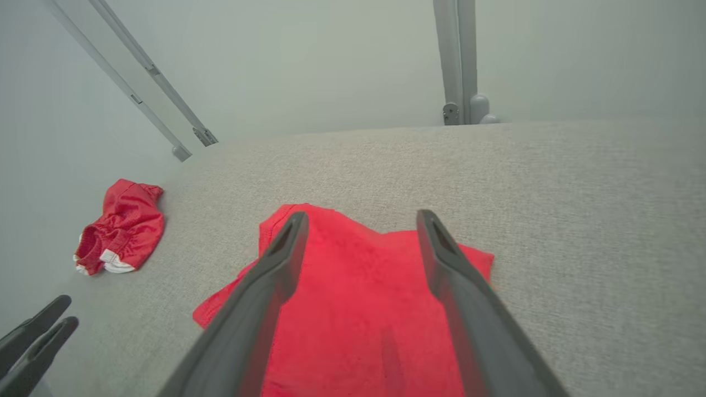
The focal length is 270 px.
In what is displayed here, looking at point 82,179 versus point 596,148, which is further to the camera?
point 82,179

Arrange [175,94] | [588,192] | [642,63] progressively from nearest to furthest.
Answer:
[588,192] → [642,63] → [175,94]

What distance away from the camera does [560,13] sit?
447 mm

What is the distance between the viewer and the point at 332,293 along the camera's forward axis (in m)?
0.204

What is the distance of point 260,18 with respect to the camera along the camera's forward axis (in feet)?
2.210

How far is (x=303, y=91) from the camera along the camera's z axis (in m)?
0.796

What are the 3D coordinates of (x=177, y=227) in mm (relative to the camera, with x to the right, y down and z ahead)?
(-272, 46, 420)

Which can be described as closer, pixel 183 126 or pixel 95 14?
pixel 95 14

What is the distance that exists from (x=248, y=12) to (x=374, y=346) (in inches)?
31.59

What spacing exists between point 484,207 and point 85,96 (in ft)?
3.806

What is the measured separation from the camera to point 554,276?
0.656 ft

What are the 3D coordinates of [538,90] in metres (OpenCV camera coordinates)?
(0.382, -0.222, 0.555)

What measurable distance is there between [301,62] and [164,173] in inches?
28.57

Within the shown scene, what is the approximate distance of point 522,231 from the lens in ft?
0.759

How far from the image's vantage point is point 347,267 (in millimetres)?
216

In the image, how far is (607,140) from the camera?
27.6 cm

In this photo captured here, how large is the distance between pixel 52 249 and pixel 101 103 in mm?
473

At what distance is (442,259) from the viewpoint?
83mm

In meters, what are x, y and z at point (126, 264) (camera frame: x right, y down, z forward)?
(-0.323, 0.094, 0.380)

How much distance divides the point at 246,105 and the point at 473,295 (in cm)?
102.8

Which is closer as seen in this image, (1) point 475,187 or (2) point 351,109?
(1) point 475,187

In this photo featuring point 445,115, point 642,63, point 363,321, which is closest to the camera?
point 363,321

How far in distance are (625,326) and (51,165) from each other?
3.984 ft
